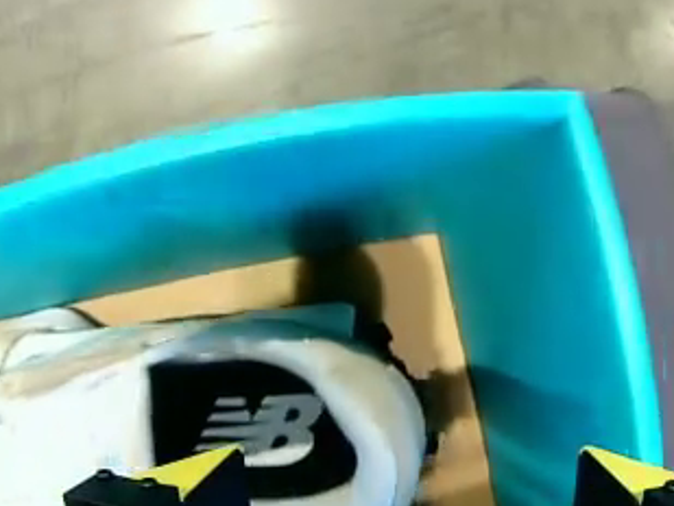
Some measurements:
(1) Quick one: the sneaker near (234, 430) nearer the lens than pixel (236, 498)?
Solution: no
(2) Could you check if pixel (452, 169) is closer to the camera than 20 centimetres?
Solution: yes
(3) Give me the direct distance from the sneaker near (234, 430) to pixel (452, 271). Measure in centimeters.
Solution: They're about 12.9 centimetres apart.
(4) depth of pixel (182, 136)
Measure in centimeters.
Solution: Its depth is about 10.0 centimetres.
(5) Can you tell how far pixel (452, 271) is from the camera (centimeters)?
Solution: 22.6 centimetres.
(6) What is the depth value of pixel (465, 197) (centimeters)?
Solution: 18.0 centimetres, roughly.
